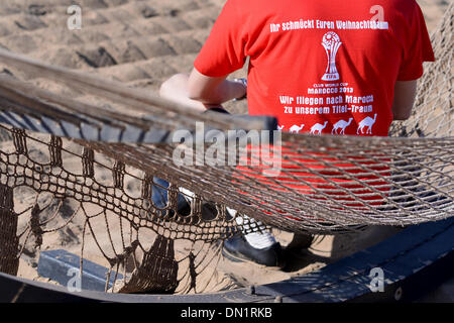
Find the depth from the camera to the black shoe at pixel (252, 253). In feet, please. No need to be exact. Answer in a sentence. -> The distance from the camera to the black shoe at pixel (252, 253) comes out to 13 feet.
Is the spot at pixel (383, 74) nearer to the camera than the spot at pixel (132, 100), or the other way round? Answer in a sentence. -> In the comparison between the spot at pixel (132, 100) and the spot at pixel (383, 74), the closer to the camera is the spot at pixel (132, 100).
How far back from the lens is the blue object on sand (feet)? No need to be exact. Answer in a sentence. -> The blue object on sand sits 12 feet from the camera.
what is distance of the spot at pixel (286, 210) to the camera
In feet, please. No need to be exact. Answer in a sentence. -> The spot at pixel (286, 210) lies at roughly 10 feet from the camera.
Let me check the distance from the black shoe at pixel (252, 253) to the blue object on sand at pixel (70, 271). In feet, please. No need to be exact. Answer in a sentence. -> The 3D distance between the black shoe at pixel (252, 253) and the blue object on sand at pixel (70, 271) comes to 2 feet.
